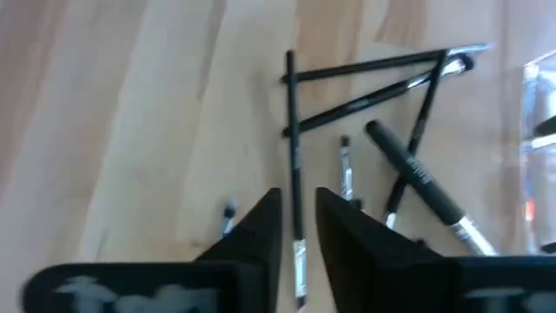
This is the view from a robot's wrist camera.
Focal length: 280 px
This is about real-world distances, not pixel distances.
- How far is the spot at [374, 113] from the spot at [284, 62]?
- Around 6.3 cm
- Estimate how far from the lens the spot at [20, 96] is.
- Around 15.4 cm
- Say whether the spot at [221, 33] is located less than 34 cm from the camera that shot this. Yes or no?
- Yes
